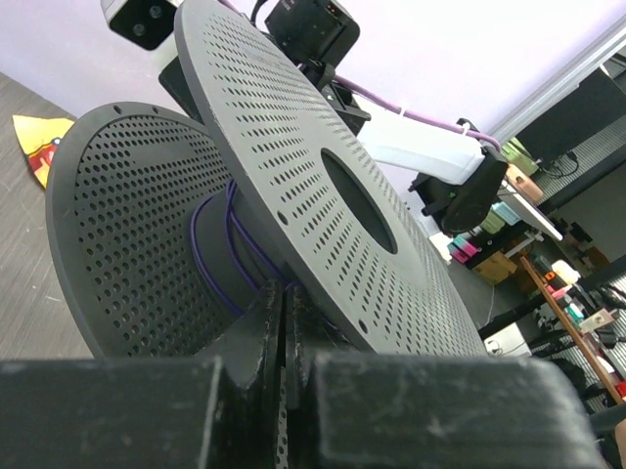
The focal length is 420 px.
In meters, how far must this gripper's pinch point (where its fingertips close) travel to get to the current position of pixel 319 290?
0.05

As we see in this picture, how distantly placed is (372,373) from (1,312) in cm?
53.7

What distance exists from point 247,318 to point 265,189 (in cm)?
3.2

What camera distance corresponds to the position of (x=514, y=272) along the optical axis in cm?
448.8

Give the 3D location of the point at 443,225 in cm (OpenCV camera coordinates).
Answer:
(17.0, -1.2, 56.5)

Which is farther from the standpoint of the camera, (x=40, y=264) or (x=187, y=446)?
(x=40, y=264)

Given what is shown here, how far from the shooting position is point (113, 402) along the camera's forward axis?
31 millimetres

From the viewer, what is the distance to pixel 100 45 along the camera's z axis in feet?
2.28

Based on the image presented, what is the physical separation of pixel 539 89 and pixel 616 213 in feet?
13.71

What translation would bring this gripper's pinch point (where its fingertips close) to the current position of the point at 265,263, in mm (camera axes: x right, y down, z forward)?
(-6, -9, 1)

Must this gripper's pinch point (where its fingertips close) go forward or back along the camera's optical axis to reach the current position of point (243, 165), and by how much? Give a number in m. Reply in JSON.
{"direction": "back", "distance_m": 0.046}

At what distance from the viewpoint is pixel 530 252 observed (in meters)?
4.28

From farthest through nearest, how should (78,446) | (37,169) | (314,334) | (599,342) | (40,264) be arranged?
(599,342)
(37,169)
(40,264)
(314,334)
(78,446)

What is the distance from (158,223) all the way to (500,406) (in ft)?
0.50

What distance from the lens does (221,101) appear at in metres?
0.12

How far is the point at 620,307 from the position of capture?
3.51m

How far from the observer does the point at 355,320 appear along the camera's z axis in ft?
0.34

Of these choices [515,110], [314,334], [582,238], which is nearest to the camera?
[314,334]

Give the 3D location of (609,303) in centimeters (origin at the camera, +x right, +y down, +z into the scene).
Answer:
(234.3, 54.6, 345.2)

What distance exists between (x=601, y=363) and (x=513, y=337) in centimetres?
125.0

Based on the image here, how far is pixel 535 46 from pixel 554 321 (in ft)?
10.93

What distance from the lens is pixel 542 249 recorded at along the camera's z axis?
4.25 m

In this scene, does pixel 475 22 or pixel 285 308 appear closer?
pixel 285 308

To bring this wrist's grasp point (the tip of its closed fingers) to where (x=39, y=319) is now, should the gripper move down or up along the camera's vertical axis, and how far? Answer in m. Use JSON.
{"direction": "down", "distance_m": 0.078}

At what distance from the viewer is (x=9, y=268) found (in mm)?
475

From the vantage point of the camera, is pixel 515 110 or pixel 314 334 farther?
pixel 515 110

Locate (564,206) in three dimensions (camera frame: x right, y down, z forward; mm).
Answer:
(2606, -289, 4517)
